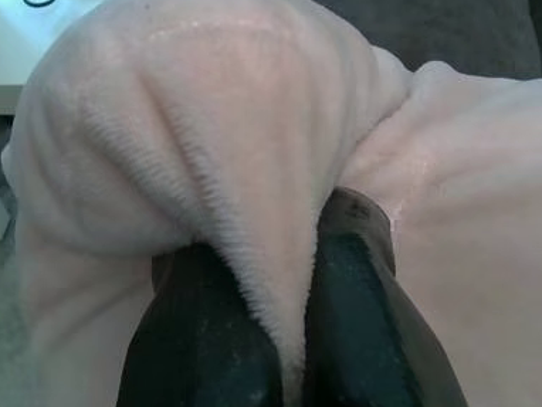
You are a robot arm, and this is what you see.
The range from the camera to the spot at pixel (217, 229) is 63 mm.
Going straight from the spot at pixel (456, 162) to the spot at pixel (217, 229) covers 70 mm.
The depth of the spot at pixel (406, 203) is 113 mm.
The spot at pixel (437, 53) appears at a camera distance of 317 mm.
The depth gap between the spot at pixel (222, 185) and the farther spot at pixel (456, 162) is 56 mm.
